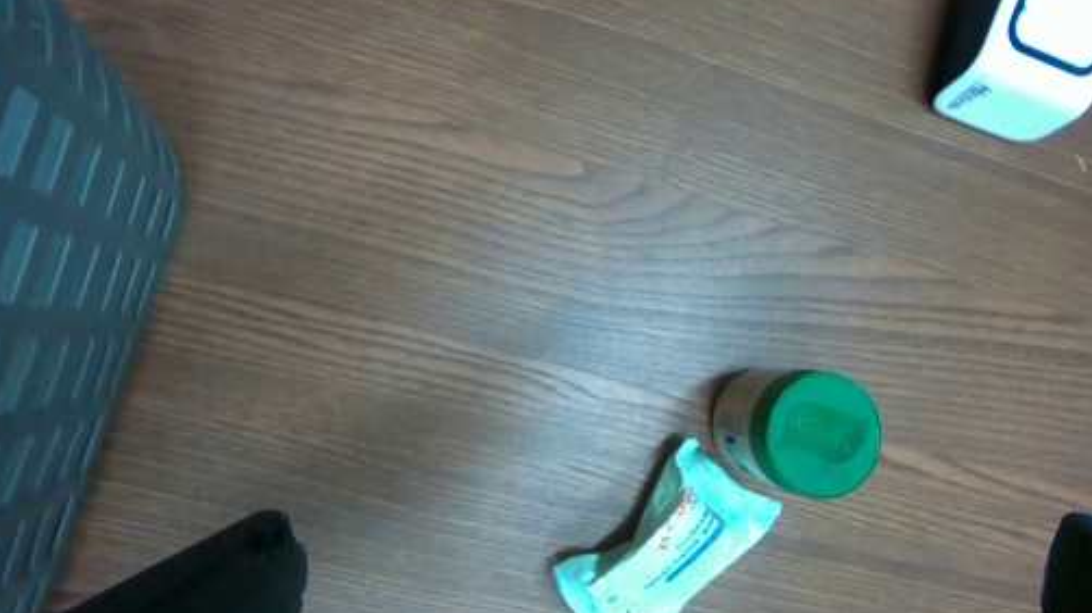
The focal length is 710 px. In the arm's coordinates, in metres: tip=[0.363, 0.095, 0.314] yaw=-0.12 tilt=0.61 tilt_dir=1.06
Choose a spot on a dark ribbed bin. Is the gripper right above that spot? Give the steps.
Dark ribbed bin: pixel (66, 207)
Spot straight below the gripper: (501, 417)
Gap right in the picture ≈ -0.164 m
Gap up in the picture ≈ 0.082 m
Picture right, in the arm's axes = (cos(yaw), sin(yaw)) = (cos(-0.12), sin(-0.12)) = (0.993, -0.120)
Picture up, in the arm's axes = (-sin(yaw), cos(yaw)) = (0.120, 0.993)
Move = gap right * picture right + gap up * picture up = -0.164 * (0.993, -0.120) + 0.082 * (0.120, 0.993) = (-0.153, 0.101) m
Target = tip + move = (0.363, 0.095) + (-0.153, 0.101) = (0.210, 0.196) m
Distance to move = sqrt((-0.153)^2 + 0.101^2) = 0.183 m
Lined up (within 0.02 m)? 0.183 >= 0.02, so no
